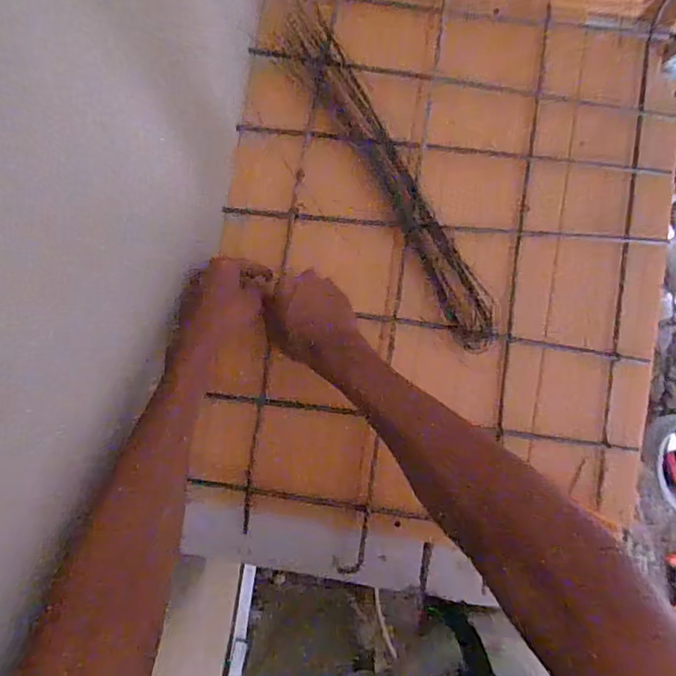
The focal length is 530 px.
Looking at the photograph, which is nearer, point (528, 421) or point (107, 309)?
point (107, 309)

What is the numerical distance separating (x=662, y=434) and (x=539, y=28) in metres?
0.986

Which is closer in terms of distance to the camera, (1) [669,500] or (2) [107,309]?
(2) [107,309]

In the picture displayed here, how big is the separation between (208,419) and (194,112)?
0.337 meters

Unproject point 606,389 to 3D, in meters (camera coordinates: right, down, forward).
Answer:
(0.310, 0.058, 0.644)

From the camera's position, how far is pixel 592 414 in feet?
2.123

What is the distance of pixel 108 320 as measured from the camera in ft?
1.378

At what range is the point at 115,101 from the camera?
0.432 meters

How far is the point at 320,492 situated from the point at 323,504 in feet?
0.046

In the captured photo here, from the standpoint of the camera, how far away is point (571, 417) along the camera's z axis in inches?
25.51

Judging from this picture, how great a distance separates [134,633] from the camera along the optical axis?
36.6 centimetres

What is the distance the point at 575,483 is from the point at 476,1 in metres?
0.593

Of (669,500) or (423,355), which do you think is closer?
(423,355)

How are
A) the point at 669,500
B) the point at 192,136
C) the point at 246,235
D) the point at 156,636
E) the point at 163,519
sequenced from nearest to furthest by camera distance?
the point at 156,636 < the point at 163,519 < the point at 192,136 < the point at 246,235 < the point at 669,500

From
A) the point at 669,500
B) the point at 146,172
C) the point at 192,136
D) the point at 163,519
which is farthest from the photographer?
the point at 669,500

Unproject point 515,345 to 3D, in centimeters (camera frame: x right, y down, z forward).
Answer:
(20.7, 0.7, 64.9)

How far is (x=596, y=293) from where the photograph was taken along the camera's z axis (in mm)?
662

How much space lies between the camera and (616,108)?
66.0 cm

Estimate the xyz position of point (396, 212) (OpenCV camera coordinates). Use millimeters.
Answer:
(66, -151, 634)

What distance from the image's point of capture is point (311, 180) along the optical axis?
0.643 m

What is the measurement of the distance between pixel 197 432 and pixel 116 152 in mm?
318

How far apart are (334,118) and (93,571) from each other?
20.80 inches

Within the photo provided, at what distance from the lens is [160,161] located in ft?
1.589
